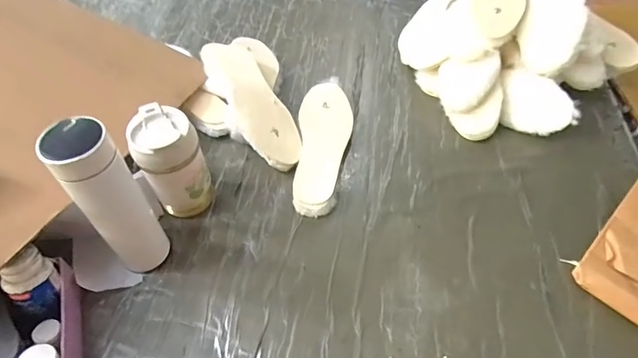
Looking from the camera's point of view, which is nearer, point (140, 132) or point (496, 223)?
point (140, 132)

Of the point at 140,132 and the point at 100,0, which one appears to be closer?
the point at 140,132

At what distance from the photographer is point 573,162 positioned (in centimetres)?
64.4

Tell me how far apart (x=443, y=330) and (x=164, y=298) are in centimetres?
36.0

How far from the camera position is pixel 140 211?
517mm

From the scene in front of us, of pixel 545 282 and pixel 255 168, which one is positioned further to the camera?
pixel 255 168

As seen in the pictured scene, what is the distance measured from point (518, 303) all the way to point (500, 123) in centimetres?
30.7

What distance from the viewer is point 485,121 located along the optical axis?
67.2 cm

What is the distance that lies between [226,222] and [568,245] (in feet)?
1.564

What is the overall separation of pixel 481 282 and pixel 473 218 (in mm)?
97

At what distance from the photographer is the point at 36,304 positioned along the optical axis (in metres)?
0.462

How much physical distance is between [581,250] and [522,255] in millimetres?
79

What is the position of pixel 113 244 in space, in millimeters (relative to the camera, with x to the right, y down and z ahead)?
(-252, 80, 511)

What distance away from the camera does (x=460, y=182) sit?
0.639 m

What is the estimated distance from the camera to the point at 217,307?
0.534m

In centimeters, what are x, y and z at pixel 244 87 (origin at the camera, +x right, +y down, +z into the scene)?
(-12.1, -14.9, 68.1)

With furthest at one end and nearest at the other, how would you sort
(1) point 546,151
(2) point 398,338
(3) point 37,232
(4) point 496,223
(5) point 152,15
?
(5) point 152,15
(1) point 546,151
(4) point 496,223
(2) point 398,338
(3) point 37,232

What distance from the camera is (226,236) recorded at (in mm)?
593

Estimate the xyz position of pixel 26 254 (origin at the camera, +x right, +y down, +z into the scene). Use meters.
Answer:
(-0.316, 0.082, 0.450)

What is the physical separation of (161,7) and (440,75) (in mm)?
623

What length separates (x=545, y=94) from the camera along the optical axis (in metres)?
0.657

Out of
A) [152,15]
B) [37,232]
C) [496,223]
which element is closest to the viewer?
[37,232]

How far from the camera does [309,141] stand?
0.673m
